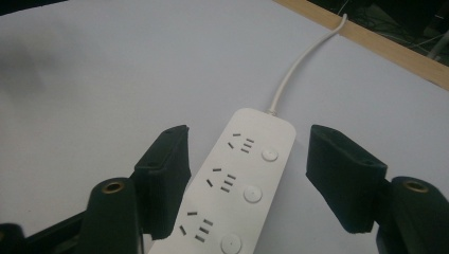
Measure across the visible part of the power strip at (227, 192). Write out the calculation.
Real span: about 6.6 cm
Endpoints: (197, 174), (266, 216)
Span in pixels = sqrt((266 - 197)^2 + (216 - 174)^2) = 81 px
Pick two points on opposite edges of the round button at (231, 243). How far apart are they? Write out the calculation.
Real span: about 1.4 cm
Endpoints: (221, 243), (240, 243)
Span in pixels = 240 - 221 = 19 px
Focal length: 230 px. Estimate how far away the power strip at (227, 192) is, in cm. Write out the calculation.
Distance = focal length * real span / span in pixels = 230 * 6.6 / 81 = 18.7 cm
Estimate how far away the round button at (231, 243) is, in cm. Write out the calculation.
Distance = focal length * real span / span in pixels = 230 * 1.4 / 19 = 16.9 cm
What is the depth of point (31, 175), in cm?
22.6
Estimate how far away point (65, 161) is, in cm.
23.7
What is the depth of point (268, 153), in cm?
21.1
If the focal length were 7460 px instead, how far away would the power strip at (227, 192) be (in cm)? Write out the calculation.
Distance = focal length * real span / span in pixels = 7460 * 6.6 / 81 = 607.9 cm
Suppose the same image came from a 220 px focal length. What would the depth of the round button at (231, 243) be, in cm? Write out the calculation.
Distance = focal length * real span / span in pixels = 220 * 1.4 / 19 = 16.2 cm
